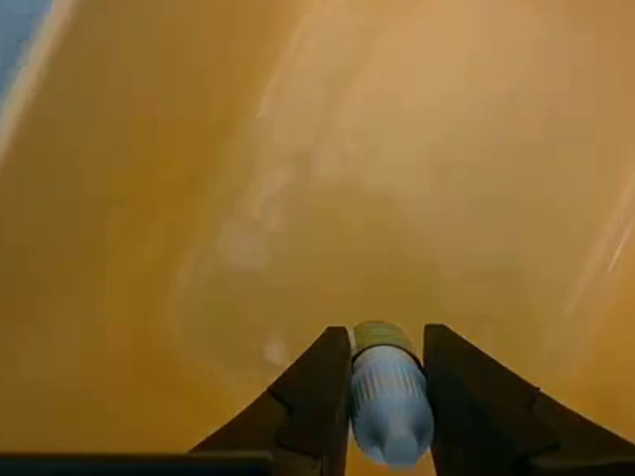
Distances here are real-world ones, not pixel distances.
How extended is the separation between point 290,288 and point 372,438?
0.073m

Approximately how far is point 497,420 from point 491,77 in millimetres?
114

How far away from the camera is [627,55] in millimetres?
149

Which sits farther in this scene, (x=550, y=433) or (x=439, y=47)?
(x=439, y=47)

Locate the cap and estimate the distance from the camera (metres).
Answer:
[389,422], 0.083 metres

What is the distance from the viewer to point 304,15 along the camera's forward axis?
5.75 inches

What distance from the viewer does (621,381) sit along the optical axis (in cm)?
13.6

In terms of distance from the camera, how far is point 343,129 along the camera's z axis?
15.2 cm

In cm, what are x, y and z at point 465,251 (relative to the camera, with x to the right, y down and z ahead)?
(4.4, 0.4, 15.2)

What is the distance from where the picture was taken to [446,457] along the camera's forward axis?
83 mm

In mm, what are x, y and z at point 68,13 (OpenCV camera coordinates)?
(-39, -35, 85)

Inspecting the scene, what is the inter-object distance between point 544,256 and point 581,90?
5.0cm

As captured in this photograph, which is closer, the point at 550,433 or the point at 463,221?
the point at 550,433

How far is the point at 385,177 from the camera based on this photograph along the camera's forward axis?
0.152 m

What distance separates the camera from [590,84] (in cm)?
15.0

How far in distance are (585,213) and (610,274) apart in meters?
0.020

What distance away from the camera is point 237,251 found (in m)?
0.152

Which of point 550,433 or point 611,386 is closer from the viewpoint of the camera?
point 550,433
